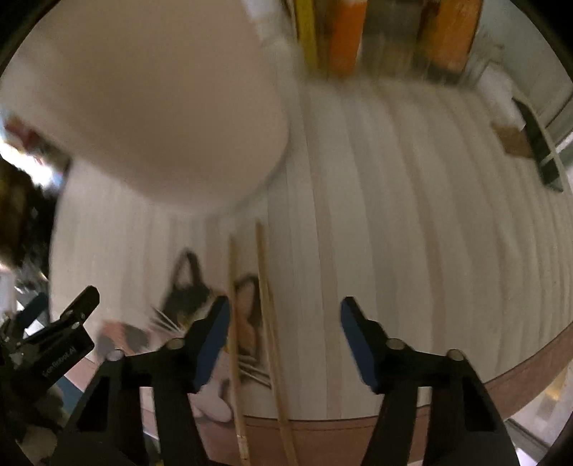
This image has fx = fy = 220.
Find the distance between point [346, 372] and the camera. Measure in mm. The camera is 135 millimetres from point [346, 372].
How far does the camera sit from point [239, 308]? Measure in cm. Around 16.1 centimetres.
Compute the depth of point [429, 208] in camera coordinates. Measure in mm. Looks like 143 millimetres.
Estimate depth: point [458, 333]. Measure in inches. Close to 4.7 inches.
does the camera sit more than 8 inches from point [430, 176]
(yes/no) No.
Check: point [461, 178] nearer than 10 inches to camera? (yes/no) Yes.
